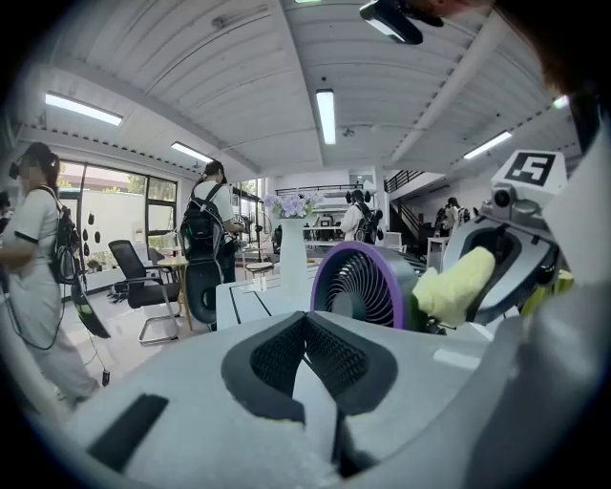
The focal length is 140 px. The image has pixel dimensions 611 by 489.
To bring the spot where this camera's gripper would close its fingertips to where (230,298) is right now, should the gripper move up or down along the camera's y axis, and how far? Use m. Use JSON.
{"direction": "down", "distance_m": 0.129}

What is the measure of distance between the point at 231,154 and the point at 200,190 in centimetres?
251.7

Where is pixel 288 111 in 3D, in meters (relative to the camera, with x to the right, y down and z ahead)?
(-0.250, -2.021, 1.810)

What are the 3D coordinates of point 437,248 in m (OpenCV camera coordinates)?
(3.356, 0.213, 2.896)

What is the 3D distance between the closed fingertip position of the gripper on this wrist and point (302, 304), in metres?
0.30

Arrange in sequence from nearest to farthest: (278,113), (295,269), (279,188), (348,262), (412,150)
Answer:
(348,262) < (295,269) < (278,113) < (412,150) < (279,188)

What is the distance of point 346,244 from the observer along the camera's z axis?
166mm

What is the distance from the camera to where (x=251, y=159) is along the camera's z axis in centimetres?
335.7

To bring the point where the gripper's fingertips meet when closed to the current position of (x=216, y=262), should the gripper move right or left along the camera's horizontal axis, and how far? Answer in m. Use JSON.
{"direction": "left", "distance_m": 0.637}

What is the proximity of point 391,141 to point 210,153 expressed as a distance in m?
4.05

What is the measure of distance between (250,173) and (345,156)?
275.4 cm

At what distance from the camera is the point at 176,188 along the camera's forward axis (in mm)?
3180

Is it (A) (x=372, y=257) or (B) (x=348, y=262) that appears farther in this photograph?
(B) (x=348, y=262)

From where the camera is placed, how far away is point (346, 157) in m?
3.42

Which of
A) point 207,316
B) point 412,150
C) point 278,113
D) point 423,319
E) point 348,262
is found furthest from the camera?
point 412,150

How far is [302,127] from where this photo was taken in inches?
88.20

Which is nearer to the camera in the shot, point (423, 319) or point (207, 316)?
point (423, 319)

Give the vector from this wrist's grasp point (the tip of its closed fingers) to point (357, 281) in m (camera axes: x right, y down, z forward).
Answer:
(0.053, -0.006, 0.048)

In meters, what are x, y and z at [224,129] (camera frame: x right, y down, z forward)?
(-1.452, -2.021, 2.047)

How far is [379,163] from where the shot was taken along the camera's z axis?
3325 millimetres

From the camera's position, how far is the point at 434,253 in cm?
280.3

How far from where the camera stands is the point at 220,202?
3.304ft

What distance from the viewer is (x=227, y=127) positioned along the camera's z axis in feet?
6.60

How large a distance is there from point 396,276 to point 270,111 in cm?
270.9

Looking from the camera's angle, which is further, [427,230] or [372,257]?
[427,230]

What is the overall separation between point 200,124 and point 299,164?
257.5 cm

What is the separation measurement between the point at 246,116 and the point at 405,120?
270.2cm
